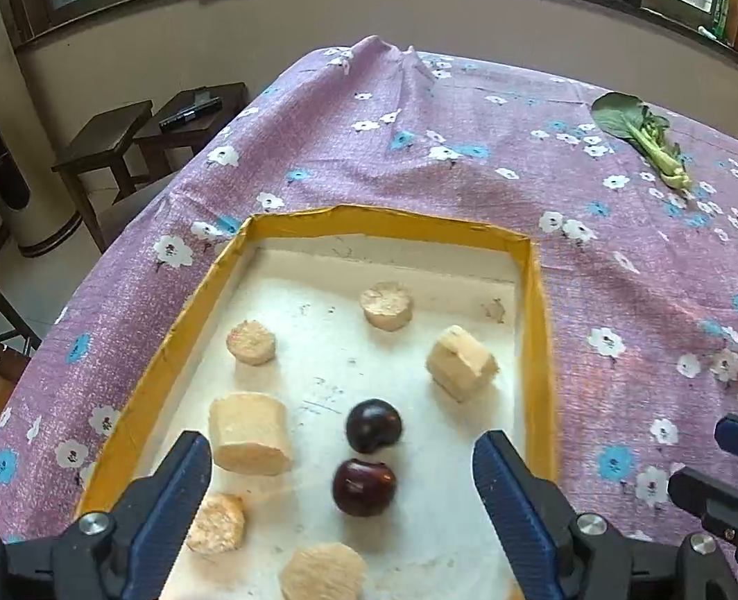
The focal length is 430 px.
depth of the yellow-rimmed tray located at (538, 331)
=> It's 20.6 cm away.
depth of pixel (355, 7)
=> It's 102.8 cm away.
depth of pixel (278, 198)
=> It's 33.8 cm away.
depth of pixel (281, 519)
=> It's 18.0 cm away.
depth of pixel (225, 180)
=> It's 30.4 cm away.
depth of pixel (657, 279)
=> It's 27.5 cm away.
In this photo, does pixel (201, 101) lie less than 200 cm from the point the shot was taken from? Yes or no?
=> yes
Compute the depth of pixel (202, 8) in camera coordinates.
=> 105.6 cm.
